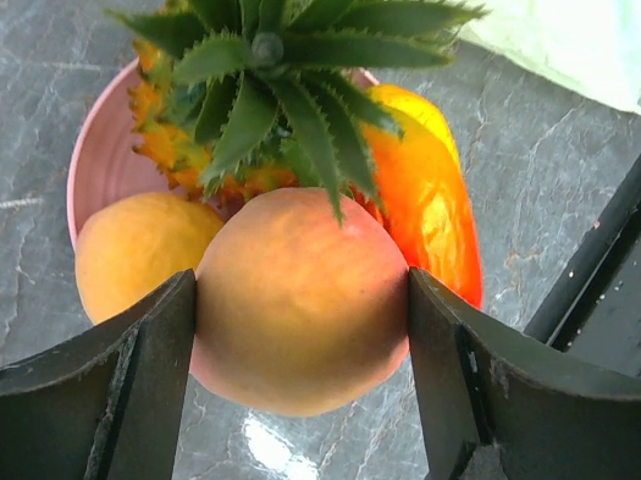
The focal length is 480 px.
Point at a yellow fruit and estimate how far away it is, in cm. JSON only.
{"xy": [150, 236], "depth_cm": 20.1}
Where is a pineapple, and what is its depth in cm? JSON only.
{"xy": [248, 108], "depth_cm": 12.4}
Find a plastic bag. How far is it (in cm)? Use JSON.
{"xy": [587, 4], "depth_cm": 25.2}
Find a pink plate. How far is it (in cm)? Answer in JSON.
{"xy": [108, 172], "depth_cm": 26.0}
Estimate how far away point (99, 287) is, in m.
0.201
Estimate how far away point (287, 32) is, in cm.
14.1
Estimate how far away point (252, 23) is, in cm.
13.2
